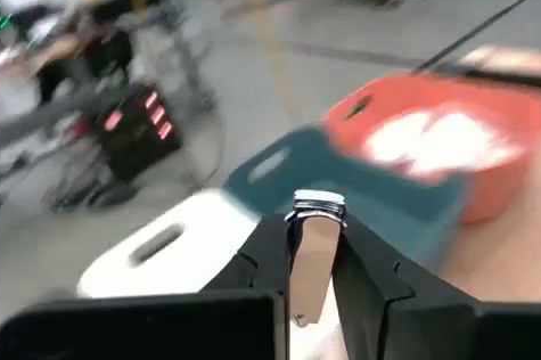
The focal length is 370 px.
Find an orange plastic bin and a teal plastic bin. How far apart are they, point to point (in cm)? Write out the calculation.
Orange plastic bin: at (516, 108), depth ≈ 36.1 cm
Teal plastic bin: at (409, 210), depth ≈ 35.7 cm
Difference in the image plane ≈ 14.7 cm
Depth difference = 36.1 − 35.7 = 0.4 cm
Total distance = √(difference in the image plane² + depth difference²) = √(14.7² + 0.4²) = 14.7 cm
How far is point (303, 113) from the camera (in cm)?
242.9
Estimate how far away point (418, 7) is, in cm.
356.7
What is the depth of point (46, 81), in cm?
225.6
